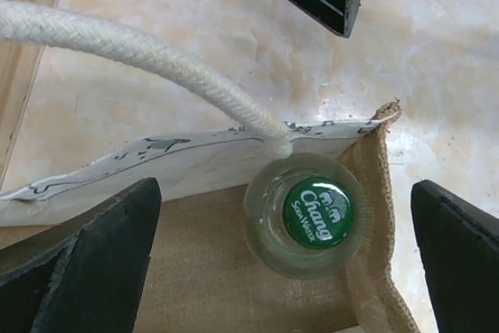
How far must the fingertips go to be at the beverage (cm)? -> About 1.4 centimeters.
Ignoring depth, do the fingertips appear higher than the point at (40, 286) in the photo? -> Yes.
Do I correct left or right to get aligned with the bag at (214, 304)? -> Left.
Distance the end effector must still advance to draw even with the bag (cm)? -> About 2.6 centimeters.
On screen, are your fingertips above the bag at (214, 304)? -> Yes.
